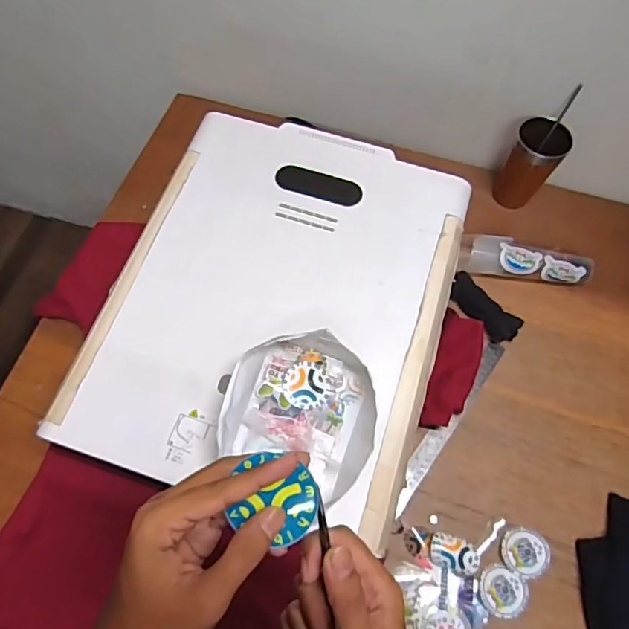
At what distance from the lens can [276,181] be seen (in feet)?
2.336

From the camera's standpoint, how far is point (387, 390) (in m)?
0.606

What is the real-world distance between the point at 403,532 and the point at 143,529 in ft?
1.590

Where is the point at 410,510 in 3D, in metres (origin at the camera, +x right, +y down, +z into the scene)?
(0.130, 0.266, 0.712)

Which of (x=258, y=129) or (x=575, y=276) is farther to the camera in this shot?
(x=575, y=276)

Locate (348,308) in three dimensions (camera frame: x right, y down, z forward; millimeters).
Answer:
(42, -7, 644)

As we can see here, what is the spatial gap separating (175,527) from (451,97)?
0.889 m

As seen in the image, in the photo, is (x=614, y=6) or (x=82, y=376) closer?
(x=82, y=376)

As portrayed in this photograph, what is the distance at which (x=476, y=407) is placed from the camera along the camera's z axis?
2.521 feet

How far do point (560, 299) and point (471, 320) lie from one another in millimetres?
183

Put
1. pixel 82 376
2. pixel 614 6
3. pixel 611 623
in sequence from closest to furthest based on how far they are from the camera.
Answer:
pixel 82 376 < pixel 611 623 < pixel 614 6

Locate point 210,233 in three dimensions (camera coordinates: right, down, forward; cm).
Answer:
(-13.8, -10.7, 67.8)

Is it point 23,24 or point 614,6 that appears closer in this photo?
point 614,6

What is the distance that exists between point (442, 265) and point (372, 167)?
174mm

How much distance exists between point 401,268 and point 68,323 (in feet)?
1.672

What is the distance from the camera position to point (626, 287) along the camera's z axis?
87.8cm

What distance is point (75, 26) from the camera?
166.5 centimetres

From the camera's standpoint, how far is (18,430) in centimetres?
72.1

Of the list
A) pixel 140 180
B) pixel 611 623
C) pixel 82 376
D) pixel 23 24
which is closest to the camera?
pixel 82 376

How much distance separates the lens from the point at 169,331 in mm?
627

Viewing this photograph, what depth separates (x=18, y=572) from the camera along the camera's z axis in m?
0.628

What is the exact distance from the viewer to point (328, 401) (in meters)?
0.585

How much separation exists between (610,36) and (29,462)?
1.086 meters
